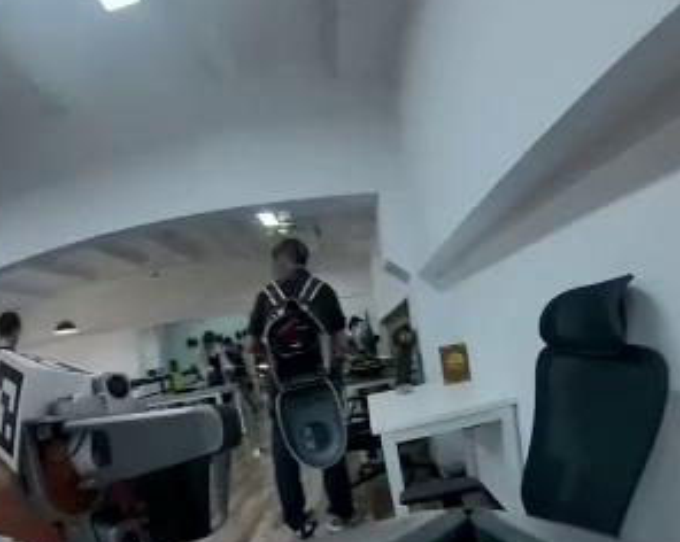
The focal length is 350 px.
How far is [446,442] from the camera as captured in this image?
7.227ft

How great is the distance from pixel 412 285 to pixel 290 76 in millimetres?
1956

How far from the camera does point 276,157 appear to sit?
9.020ft

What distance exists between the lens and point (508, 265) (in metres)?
1.224

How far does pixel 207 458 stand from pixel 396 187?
261.9 centimetres

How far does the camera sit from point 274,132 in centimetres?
278.3

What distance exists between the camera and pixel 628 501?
0.371m

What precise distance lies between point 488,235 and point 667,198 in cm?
94.3

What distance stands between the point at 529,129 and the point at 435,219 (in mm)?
985

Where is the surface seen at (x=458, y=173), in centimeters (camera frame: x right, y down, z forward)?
(42.9, -38.7, 129.1)

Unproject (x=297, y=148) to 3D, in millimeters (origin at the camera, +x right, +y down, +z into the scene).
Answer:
(-341, -918, 2755)

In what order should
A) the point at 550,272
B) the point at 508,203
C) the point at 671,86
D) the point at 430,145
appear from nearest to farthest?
the point at 671,86 → the point at 550,272 → the point at 508,203 → the point at 430,145

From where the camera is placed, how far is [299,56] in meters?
2.773

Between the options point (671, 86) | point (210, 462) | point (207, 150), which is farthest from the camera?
point (207, 150)

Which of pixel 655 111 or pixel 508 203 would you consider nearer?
pixel 655 111

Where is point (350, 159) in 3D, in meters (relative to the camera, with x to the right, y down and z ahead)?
(0.054, -0.838, 2.716)

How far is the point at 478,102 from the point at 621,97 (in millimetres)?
584

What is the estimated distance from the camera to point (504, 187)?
0.966m

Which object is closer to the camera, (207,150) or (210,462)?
(210,462)

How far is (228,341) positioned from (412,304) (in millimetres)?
3426

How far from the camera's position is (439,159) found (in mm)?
1564

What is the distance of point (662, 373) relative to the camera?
14.73 inches

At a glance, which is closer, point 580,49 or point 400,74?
point 580,49
